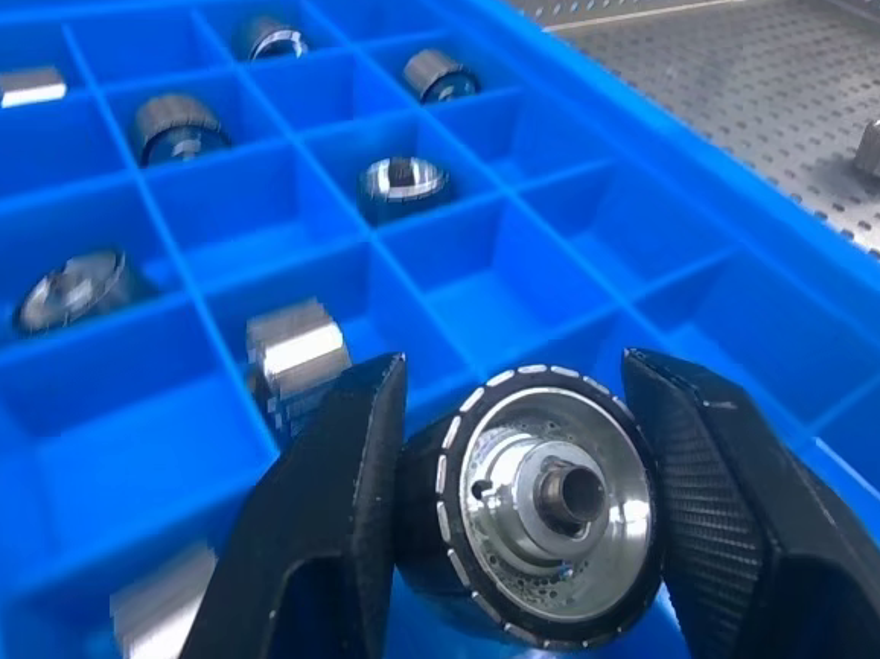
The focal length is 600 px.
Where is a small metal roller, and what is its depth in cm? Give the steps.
Position in the image: (439, 78)
Endpoints: (406, 80), (467, 68)
Apparent size = sqrt((467 - 406)^2 + (80 - 68)^2) = 62 px
Real size ≈ 2.7 cm
Distance from the camera = focal length * real size / apparent size = 600 * 2.7 / 62 = 26.1 cm
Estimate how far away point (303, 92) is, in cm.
25.0
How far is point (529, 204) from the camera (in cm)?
20.9
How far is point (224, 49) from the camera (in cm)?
24.1
